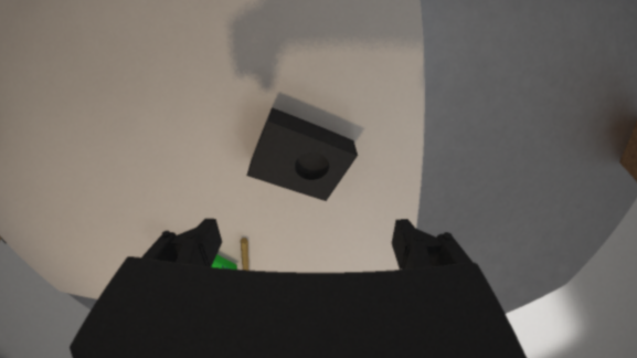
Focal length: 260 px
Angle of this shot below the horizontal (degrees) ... 50
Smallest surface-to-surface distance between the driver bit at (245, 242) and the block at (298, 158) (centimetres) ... 11
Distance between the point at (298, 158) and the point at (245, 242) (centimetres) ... 13
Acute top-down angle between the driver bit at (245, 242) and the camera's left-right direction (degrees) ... 79
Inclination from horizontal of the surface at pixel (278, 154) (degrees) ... 0
